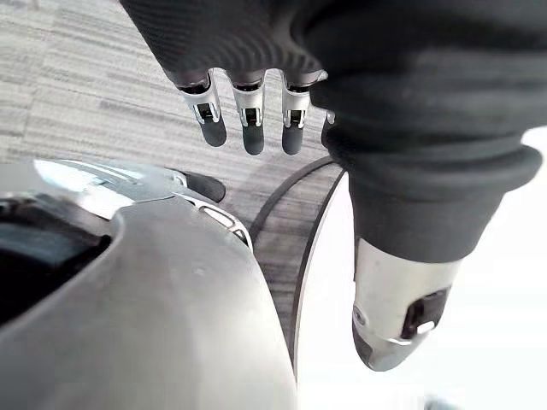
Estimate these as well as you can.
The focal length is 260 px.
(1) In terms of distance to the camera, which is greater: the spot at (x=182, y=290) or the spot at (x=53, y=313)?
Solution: The spot at (x=182, y=290).
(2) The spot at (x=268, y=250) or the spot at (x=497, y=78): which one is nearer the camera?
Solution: The spot at (x=497, y=78).
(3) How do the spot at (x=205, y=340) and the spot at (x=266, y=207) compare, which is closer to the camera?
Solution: The spot at (x=205, y=340).
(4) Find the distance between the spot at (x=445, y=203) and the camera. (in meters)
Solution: 0.058 m.
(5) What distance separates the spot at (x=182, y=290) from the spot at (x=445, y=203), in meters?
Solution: 0.115 m.
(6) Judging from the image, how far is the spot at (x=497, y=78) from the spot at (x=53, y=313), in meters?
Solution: 0.139 m.
